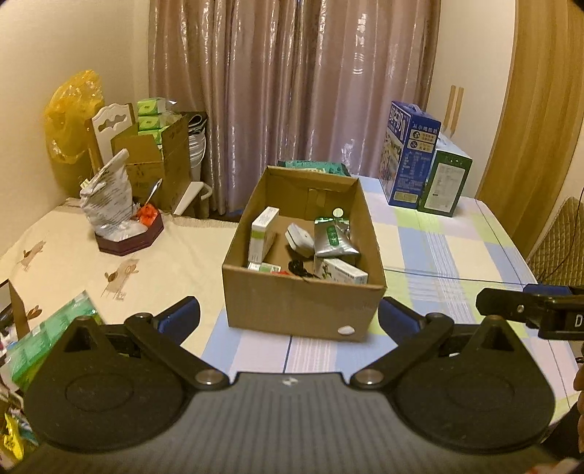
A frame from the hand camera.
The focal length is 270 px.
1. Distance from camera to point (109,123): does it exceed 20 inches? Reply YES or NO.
YES.
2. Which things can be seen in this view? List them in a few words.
Open cardboard box with packages, upright cartons, curtains, black gripper
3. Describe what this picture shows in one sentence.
A black gripper faces an open cardboard box holding several small packages on a white surface, with curtains and more boxes behind it.
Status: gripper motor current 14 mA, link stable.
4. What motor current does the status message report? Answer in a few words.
14 mA
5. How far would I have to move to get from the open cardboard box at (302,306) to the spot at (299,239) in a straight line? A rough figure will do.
7 inches.
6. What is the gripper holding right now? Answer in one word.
Nothing
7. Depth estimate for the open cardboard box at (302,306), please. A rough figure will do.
14 inches.
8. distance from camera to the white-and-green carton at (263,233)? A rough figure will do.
18 inches.
